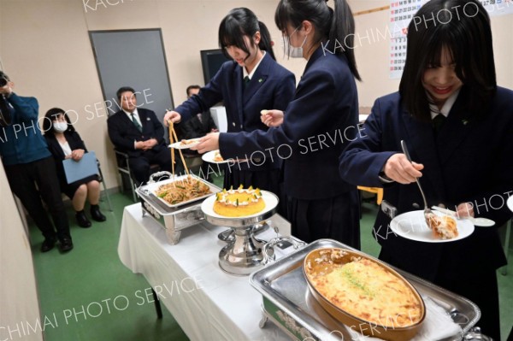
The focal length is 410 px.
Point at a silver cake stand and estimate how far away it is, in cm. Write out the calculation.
Pixel: (244, 236)
Endpoints: (238, 274), (262, 191)
Size in pixels = √((262 − 238)² + (274 − 191)²) = 86 px
Physical size ≈ 33.2 cm
Depth = focal length × physical size / size in pixels = 410 × 33.2 / 86 = 158.3 cm
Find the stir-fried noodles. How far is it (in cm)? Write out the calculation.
Pixel: (182, 191)
Endpoints: (156, 194), (209, 187)
Size in pixels = √((209 − 156)² + (194 − 187)²) = 53 px
Physical size ≈ 25.9 cm
Depth = focal length × physical size / size in pixels = 410 × 25.9 / 53 = 200.4 cm
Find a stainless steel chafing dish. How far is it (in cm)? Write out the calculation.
Pixel: (172, 212)
Endpoints: (136, 191), (202, 220)
Size in pixels = √((202 − 136)² + (220 − 191)²) = 72 px
Physical size ≈ 31.9 cm
Depth = focal length × physical size / size in pixels = 410 × 31.9 / 72 = 181.7 cm
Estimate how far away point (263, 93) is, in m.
2.024
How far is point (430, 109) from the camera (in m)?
1.308
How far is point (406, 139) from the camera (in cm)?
136.7
